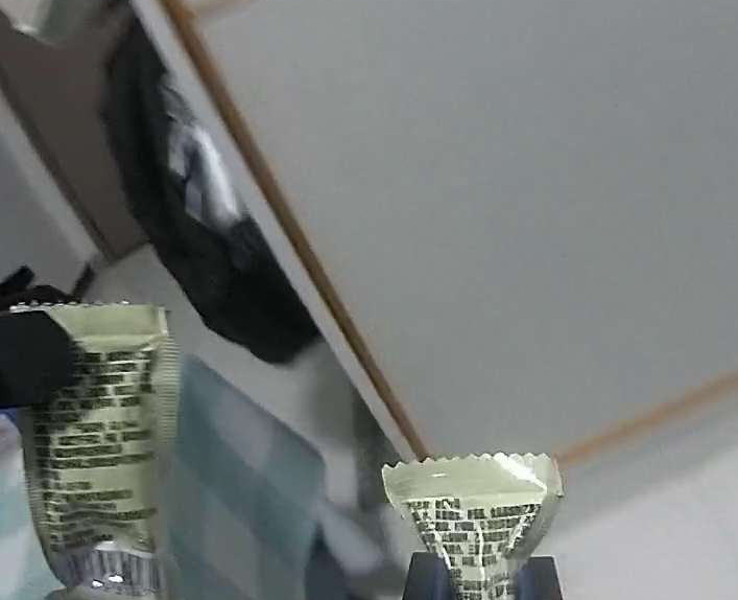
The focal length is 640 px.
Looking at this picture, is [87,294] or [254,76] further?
[87,294]

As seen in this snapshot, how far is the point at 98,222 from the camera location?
9.084 ft

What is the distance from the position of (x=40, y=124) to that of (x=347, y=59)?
259.9cm

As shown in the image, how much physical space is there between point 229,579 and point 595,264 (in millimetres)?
426

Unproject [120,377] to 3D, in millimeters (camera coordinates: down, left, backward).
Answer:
(16, 60, -147)

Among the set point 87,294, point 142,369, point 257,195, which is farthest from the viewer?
point 87,294

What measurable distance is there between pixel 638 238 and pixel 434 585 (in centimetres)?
53.5

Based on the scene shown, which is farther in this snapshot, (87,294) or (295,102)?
(87,294)

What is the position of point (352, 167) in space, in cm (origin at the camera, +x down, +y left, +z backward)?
(-10.5, 1.5, -50.9)

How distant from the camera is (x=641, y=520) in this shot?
2.385ft

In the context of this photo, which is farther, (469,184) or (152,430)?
(469,184)

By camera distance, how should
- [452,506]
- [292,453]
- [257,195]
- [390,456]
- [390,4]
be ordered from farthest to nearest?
[390,456] > [292,453] > [257,195] > [390,4] > [452,506]

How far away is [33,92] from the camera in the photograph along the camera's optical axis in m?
2.459

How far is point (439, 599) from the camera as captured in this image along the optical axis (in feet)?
0.332

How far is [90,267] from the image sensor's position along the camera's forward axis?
2.805 m

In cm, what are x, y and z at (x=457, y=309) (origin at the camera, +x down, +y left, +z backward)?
(0.9, -8.1, -58.6)

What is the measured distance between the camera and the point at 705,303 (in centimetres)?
61.5

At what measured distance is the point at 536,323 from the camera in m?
0.604

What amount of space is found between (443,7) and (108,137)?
401 millimetres

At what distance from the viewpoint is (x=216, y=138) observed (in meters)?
0.487

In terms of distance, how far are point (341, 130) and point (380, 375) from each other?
0.781 feet

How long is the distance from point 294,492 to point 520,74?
1.470 feet

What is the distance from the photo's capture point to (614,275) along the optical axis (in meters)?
0.588
